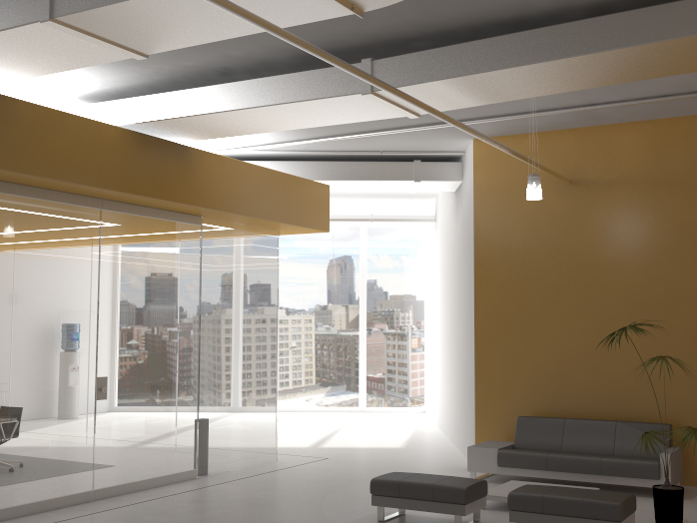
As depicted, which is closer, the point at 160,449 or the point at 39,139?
the point at 39,139

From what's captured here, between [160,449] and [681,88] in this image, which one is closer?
[681,88]

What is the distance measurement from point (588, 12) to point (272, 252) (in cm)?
639

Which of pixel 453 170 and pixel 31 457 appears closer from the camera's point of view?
pixel 31 457

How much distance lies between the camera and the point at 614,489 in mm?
10333

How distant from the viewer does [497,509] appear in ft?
30.0

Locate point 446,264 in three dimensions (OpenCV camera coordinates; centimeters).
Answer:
(173, 6, 1559)

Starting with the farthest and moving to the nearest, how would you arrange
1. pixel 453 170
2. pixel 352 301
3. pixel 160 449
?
pixel 352 301 → pixel 453 170 → pixel 160 449

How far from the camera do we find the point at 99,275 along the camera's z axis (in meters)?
9.79

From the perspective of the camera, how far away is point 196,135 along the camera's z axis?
10.1 m

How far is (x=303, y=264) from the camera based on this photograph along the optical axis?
20254 mm

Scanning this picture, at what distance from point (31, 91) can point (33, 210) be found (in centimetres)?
171

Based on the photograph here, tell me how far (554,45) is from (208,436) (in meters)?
6.65

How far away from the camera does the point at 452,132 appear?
11.9 meters

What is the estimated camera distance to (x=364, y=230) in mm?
20265

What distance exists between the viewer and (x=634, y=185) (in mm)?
11124

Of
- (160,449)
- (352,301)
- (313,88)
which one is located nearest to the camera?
(313,88)

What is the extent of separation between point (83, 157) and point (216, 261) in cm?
293

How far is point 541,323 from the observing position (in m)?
11.6

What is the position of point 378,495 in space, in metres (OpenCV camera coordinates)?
(0.30, 2.26, 8.57)

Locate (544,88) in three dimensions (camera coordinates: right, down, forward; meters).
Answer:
(1.79, -1.58, 8.03)

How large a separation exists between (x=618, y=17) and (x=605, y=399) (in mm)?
5643

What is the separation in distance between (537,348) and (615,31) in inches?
217
